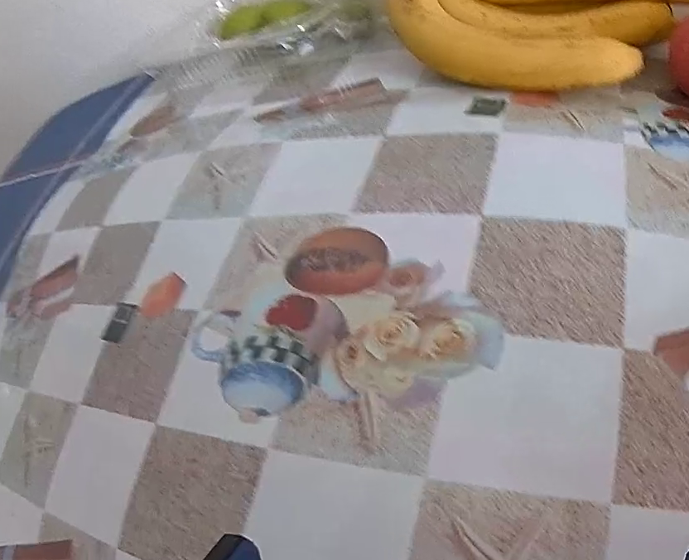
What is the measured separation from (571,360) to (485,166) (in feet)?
0.383

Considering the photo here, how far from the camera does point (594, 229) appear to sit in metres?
0.206

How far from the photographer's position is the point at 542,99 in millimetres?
279

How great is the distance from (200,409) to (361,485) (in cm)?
8.7

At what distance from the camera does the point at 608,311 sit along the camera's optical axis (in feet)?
0.597

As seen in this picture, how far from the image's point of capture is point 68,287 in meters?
0.322

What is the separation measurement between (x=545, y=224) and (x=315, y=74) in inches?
9.71

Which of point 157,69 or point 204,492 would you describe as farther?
point 157,69

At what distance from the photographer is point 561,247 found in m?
0.206

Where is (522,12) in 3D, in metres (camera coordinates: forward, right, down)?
(0.310, 0.110, -0.196)

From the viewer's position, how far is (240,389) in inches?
8.62

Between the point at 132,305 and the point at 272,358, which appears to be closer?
the point at 272,358

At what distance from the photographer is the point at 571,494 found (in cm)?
14.6

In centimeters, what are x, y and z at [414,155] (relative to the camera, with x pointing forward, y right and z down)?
(27.2, 3.5, -6.9)

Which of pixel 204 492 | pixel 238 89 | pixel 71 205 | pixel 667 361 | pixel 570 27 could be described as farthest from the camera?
pixel 238 89

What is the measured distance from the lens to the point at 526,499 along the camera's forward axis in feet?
0.494

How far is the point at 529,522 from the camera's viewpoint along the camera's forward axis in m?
0.145

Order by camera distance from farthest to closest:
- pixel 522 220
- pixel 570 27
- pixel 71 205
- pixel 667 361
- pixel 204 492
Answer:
pixel 71 205 → pixel 570 27 → pixel 522 220 → pixel 204 492 → pixel 667 361

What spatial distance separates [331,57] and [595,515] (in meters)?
0.380

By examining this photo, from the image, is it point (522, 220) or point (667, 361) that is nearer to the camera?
point (667, 361)

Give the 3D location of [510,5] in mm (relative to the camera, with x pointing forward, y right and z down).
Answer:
(310, 101, -200)

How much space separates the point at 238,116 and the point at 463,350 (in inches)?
10.65

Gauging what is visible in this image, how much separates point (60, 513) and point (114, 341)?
9.8 cm
